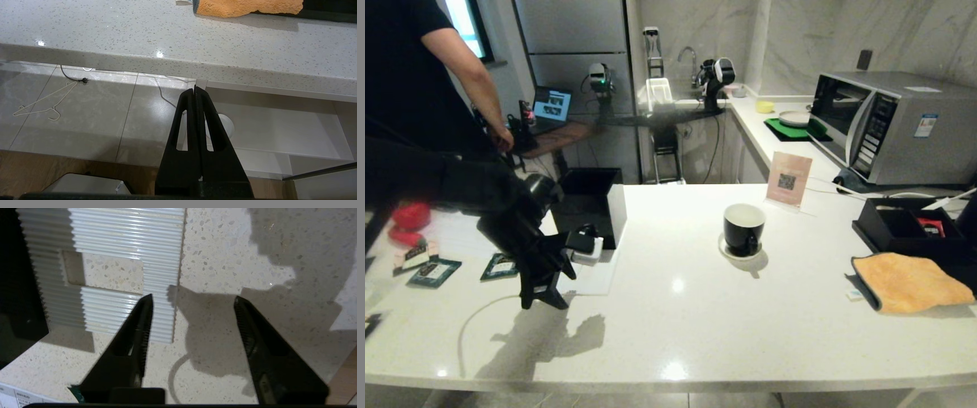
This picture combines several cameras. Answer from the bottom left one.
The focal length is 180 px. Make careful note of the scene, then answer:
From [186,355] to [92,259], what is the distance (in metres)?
0.12

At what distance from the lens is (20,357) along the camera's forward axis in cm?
22.3

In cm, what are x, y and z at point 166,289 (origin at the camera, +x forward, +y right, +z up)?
(15.1, -1.0, 1.8)

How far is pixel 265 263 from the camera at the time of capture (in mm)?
131

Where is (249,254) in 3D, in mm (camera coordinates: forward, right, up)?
(130, 51, 40)

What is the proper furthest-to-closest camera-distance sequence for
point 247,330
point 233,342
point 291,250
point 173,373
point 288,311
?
point 173,373
point 233,342
point 288,311
point 291,250
point 247,330

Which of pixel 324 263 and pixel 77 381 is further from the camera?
pixel 77 381

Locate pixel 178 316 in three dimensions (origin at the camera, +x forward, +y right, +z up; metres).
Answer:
(0.162, 0.000, -0.005)

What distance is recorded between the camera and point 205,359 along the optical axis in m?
0.18

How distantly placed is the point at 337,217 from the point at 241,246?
58 mm

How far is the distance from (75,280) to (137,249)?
0.07 metres

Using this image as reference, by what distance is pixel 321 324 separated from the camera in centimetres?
14.6

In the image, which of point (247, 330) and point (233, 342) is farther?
point (233, 342)

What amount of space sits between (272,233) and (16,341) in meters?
0.22

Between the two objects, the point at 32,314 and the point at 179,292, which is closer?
the point at 179,292

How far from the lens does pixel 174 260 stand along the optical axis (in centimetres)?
13.8

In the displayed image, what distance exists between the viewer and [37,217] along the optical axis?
0.14 metres

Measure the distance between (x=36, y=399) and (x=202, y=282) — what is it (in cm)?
29.2

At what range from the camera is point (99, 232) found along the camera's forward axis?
13.7 centimetres

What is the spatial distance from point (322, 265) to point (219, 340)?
0.10 m

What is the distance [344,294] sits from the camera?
0.13 meters

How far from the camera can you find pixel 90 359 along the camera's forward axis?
0.21m

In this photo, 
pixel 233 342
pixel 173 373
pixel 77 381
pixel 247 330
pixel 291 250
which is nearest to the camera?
pixel 247 330
